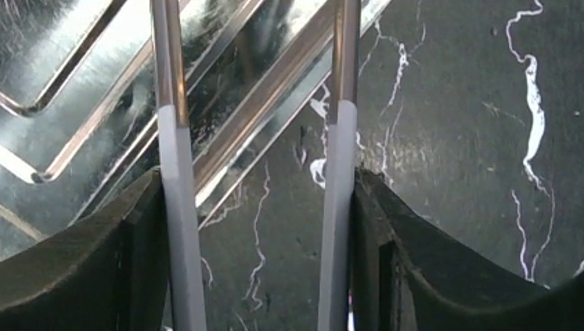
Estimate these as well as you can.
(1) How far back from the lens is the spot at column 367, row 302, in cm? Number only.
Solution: 11.5
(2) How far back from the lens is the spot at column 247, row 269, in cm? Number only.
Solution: 28.8
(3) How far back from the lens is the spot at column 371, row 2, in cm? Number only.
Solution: 24.3
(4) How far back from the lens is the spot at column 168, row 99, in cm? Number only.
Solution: 12.7
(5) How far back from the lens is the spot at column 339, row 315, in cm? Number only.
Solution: 12.8
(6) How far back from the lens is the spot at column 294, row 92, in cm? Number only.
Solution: 25.3
